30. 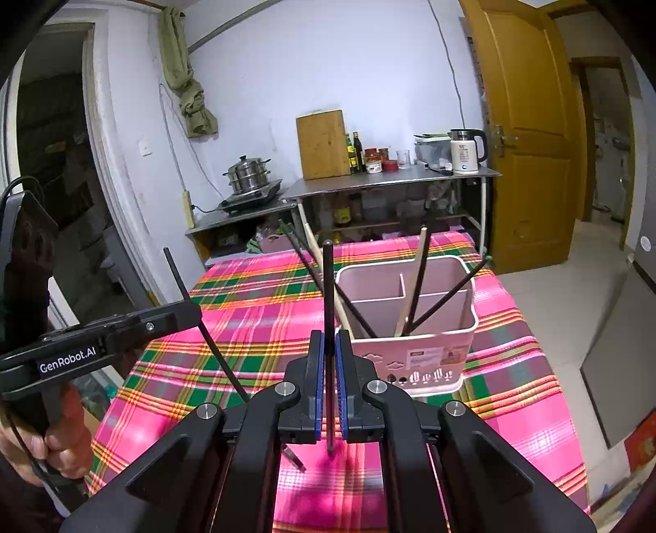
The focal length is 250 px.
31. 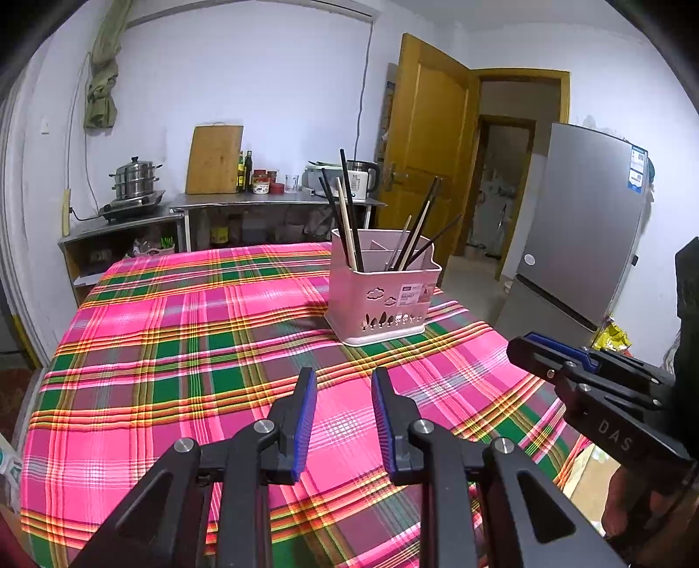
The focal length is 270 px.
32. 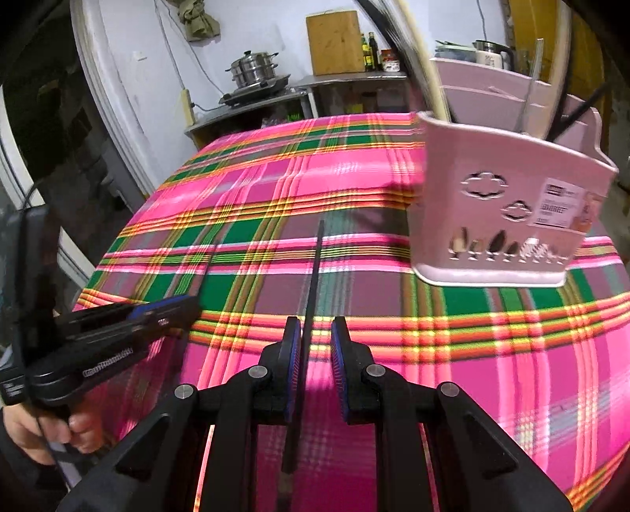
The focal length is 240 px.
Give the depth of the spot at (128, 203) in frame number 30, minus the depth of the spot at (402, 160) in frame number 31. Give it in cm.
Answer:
-50.7 centimeters
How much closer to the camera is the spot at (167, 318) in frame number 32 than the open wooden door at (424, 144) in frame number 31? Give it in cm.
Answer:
135.0 centimeters
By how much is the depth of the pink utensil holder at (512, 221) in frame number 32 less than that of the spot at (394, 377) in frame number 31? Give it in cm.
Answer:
22.1 centimeters
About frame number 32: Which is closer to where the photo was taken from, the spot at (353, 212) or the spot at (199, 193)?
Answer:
the spot at (353, 212)
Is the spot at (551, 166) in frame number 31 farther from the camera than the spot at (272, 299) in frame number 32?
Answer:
yes
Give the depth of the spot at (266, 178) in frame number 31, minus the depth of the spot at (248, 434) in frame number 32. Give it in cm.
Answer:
142.2 centimeters
